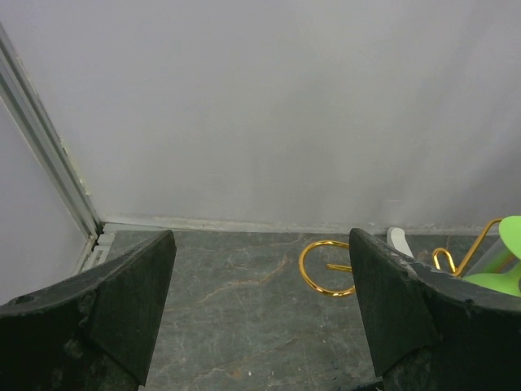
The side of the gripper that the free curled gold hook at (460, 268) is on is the right.
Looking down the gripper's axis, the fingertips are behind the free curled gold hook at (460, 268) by 43 mm.
